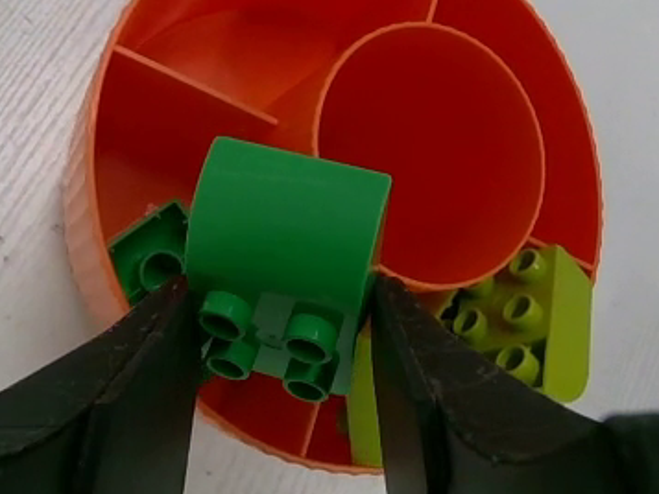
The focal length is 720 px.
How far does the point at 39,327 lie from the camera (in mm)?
232

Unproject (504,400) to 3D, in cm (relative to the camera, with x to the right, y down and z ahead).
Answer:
(2.0, 1.7, 8.3)

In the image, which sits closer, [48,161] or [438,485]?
[438,485]

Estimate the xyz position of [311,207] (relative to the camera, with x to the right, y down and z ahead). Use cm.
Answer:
(-0.3, -0.7, 12.3)

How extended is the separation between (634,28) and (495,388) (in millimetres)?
335

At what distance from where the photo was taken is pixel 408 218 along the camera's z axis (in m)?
0.21

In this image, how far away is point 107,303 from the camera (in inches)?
6.39

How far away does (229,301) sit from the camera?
0.13 metres

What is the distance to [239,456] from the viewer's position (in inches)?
10.14

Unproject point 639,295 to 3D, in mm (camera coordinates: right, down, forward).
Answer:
(148, 23, 348)

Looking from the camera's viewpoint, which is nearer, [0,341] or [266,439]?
[266,439]

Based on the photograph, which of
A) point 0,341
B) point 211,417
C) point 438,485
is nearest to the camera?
point 438,485

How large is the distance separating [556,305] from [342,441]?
2.57 inches

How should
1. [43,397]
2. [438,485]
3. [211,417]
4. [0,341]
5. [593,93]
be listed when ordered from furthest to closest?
[593,93]
[0,341]
[211,417]
[43,397]
[438,485]

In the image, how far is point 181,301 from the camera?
12.5 cm

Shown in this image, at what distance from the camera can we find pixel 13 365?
228 millimetres

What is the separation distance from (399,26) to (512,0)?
66mm

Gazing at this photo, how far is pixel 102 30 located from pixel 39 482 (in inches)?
8.62

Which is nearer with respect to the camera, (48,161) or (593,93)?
(48,161)

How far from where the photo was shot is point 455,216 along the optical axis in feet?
0.64

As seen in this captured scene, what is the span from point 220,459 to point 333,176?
16.0 centimetres

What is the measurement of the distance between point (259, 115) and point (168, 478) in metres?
0.09

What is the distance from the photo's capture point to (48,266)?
0.772 feet
